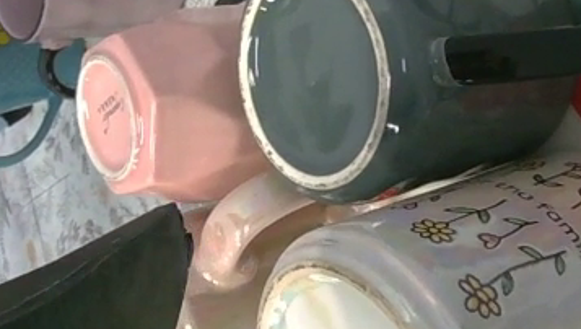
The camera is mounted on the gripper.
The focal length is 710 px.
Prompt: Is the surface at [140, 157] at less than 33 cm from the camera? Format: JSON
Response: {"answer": true}

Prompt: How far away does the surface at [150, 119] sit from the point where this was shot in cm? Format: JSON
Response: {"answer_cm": 25.2}

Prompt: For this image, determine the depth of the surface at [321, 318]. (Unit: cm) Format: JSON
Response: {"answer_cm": 18.6}

